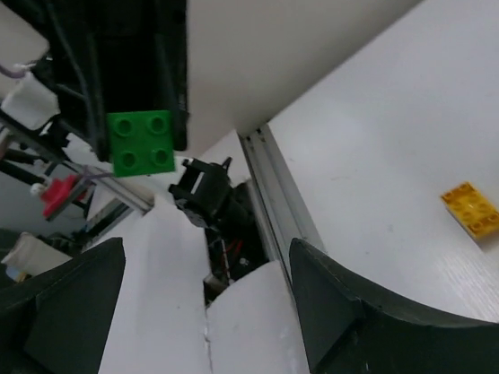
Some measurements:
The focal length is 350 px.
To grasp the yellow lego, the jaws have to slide right.
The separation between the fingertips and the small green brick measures 6.8 cm.
